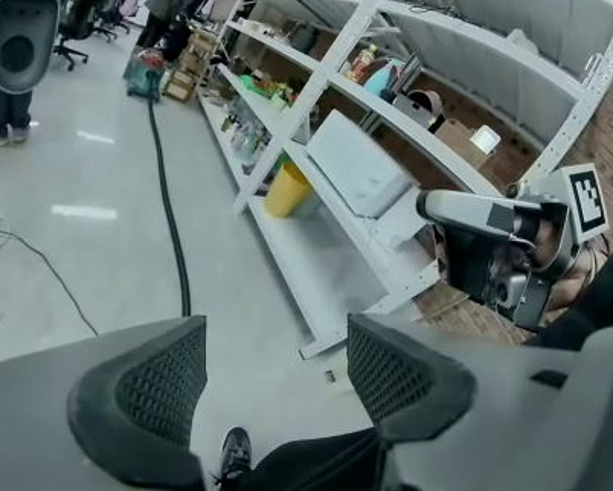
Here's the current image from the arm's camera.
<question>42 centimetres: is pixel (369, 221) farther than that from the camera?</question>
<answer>Yes.</answer>
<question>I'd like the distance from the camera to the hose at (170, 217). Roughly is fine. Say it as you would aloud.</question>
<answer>One hundred thirteen centimetres.</answer>
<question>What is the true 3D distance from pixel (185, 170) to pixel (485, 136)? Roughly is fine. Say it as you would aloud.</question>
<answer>One hundred seventy-four centimetres.</answer>
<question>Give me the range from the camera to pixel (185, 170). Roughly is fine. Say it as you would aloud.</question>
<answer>One hundred forty-six centimetres.</answer>
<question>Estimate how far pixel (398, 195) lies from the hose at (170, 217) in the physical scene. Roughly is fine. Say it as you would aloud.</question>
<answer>One hundred seventeen centimetres.</answer>
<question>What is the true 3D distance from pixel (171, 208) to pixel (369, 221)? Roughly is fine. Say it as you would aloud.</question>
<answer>One hundred eight centimetres.</answer>
